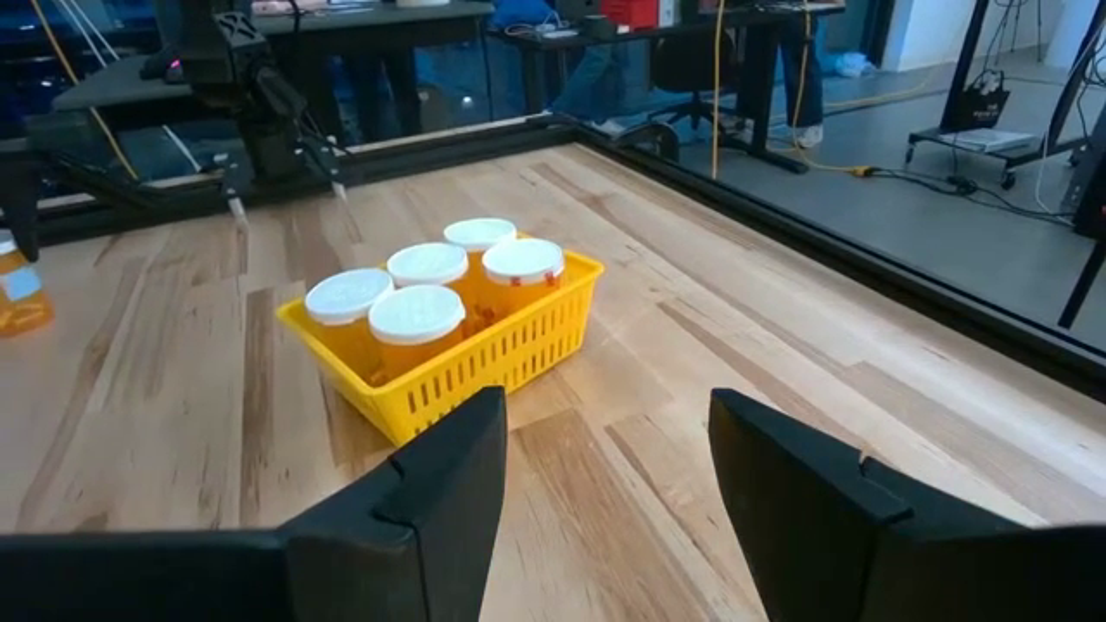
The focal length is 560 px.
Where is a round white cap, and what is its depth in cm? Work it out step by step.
Position in the image: (427, 265)
Edges: (387, 265), (467, 262)
Span in the image = √((467 - 387)² + (265 - 262)²) = 80 px
Physical span ≈ 4.4 cm
Distance = focal length × physical span / span in the image = 560 × 4.4 / 80 = 30.8 cm
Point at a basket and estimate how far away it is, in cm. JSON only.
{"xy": [527, 342], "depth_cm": 30.3}
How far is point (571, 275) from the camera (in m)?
0.345
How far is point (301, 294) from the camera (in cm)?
43.8
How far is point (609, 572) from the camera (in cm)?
22.3
